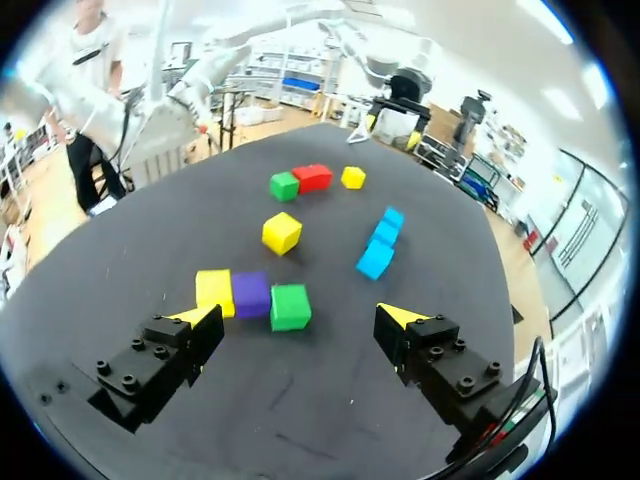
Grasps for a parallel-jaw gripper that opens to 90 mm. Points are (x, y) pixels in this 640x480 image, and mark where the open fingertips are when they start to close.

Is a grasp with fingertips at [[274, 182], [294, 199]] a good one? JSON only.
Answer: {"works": true}

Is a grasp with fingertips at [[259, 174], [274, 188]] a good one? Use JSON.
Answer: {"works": false, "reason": "finger_hits_object"}

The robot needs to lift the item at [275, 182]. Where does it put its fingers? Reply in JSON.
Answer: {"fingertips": [[267, 181], [298, 202]]}

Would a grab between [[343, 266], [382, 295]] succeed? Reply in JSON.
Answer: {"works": false, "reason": "misses"}

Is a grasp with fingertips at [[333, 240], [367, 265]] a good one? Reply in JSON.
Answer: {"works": false, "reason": "finger_hits_object"}

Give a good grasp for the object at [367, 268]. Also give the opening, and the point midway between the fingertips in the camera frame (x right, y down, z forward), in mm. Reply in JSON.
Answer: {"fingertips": [[354, 252], [389, 275]], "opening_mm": 52, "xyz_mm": [81, 38, 247]}

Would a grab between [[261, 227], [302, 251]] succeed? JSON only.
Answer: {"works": true}

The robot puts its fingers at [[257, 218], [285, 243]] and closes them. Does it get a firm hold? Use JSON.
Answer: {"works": false, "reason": "finger_hits_object"}

